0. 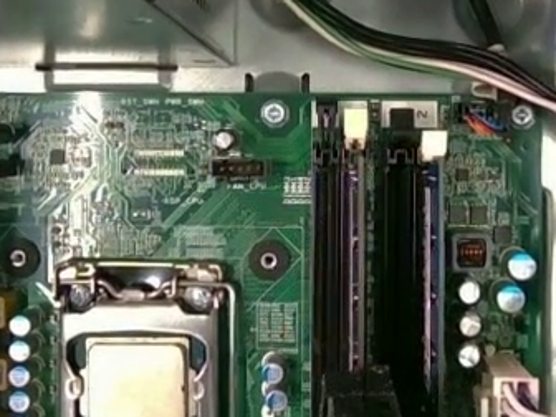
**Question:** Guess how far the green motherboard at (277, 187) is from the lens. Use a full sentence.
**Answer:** The green motherboard at (277, 187) is at a depth of 19.4 centimetres.

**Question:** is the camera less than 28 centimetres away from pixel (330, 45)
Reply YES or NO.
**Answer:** YES

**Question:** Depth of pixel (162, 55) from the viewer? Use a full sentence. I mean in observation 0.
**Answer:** Seen from the camera, pixel (162, 55) lies at a depth of 17.7 centimetres.

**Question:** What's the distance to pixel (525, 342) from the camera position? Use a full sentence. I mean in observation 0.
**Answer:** Pixel (525, 342) appears at a camera distance of 18.6 centimetres.

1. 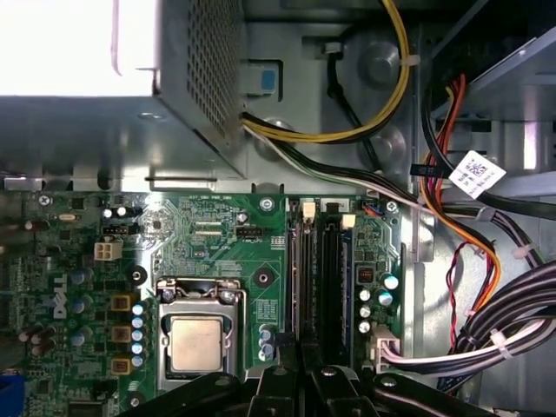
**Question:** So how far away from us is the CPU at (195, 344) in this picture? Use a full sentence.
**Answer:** By my estimate, the CPU at (195, 344) is 19.6 centimetres from the camera.

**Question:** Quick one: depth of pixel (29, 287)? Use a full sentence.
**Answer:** From the lens, pixel (29, 287) is about 20.3 centimetres away.

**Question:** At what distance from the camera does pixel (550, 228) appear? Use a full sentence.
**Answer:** From the viewpoint of this photo, pixel (550, 228) is 21.1 centimetres away.

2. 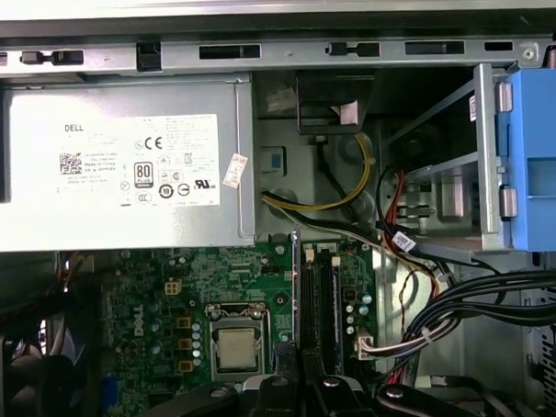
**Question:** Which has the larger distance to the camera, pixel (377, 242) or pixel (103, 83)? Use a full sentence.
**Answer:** Of pixel (377, 242) and pixel (103, 83), the one sitting further away is pixel (377, 242).

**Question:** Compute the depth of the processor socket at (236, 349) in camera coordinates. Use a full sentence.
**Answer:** The processor socket at (236, 349) is at a depth of 30.2 centimetres.

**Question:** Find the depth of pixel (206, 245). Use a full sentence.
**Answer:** The distance from the camera to pixel (206, 245) is 16.9 centimetres.

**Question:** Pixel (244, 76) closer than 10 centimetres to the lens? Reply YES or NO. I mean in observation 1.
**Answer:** NO

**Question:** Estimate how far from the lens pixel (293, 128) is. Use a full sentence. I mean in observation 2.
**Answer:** The depth of pixel (293, 128) is 32.3 centimetres.

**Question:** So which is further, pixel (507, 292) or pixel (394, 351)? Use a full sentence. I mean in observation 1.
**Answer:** Looking at pixel (507, 292) and pixel (394, 351), the one further back is pixel (394, 351).

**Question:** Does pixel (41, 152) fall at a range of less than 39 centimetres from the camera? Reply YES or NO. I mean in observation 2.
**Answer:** YES

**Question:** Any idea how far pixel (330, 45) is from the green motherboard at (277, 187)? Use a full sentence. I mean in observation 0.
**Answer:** distance from pixel (330, 45) to the green motherboard at (277, 187) is roughly 4.6 centimetres

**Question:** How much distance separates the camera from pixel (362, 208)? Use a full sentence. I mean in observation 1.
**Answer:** Pixel (362, 208) has a depth from the camera of 19.6 centimetres.

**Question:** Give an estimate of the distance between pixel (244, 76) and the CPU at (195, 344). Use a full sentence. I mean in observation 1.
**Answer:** The straight-line distance between pixel (244, 76) and the CPU at (195, 344) is 15.4 centimetres.

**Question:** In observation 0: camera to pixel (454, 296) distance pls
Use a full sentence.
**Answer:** Pixel (454, 296) has a depth from the camera of 18.4 centimetres.

